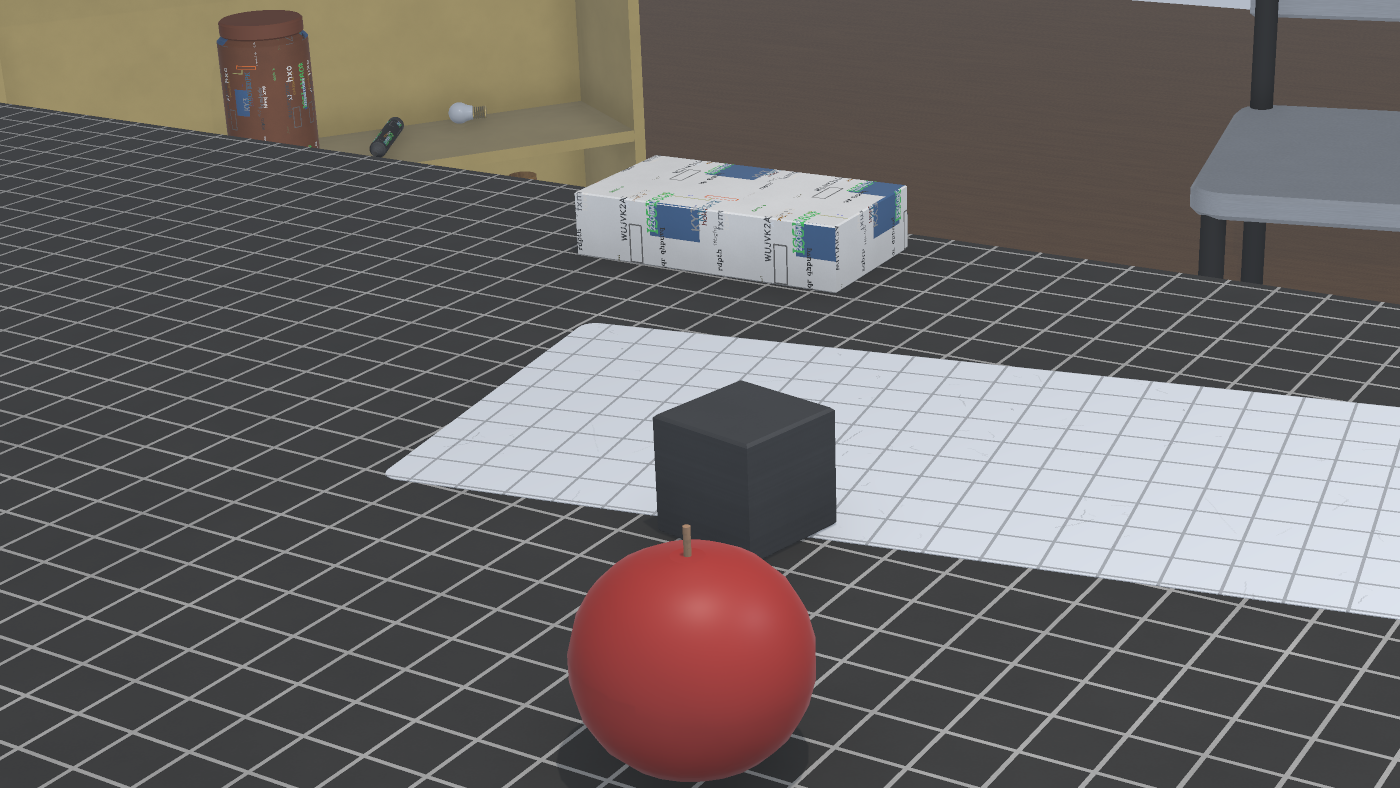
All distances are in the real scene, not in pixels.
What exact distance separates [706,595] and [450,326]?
19.00 inches

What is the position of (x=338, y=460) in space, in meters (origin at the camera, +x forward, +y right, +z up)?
(0.972, -0.159, -0.029)

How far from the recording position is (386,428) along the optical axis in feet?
3.299

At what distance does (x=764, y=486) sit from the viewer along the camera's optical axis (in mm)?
850

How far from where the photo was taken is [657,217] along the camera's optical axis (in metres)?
1.202

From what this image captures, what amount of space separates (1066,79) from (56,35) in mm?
3095

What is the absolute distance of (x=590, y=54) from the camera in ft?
7.800

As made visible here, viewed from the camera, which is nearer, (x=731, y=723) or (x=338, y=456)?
(x=731, y=723)

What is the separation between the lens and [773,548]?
2.830 feet

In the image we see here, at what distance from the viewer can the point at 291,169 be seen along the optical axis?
1435 millimetres

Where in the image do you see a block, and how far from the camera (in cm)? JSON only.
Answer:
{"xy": [746, 468], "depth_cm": 84.0}

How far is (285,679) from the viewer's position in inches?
30.90

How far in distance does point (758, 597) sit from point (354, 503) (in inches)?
11.55

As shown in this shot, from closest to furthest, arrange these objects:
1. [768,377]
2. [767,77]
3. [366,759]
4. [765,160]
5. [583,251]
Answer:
[366,759], [768,377], [583,251], [765,160], [767,77]

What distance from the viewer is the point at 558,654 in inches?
31.29

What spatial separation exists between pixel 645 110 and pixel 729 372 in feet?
12.362

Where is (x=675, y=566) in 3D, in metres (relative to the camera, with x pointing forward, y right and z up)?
(0.690, -0.008, -0.054)

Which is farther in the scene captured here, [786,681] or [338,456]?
[338,456]
